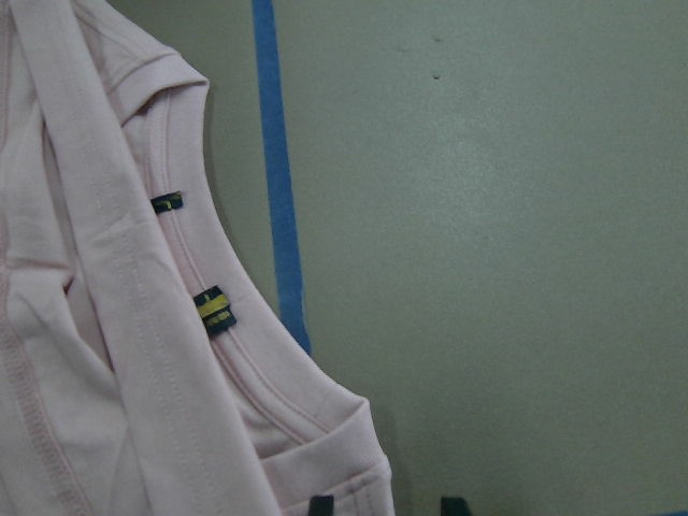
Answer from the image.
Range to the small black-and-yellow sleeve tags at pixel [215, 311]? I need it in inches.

7.4

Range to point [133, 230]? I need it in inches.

7.7

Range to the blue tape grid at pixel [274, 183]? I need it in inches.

8.1

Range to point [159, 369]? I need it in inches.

7.1

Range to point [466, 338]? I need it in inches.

7.2

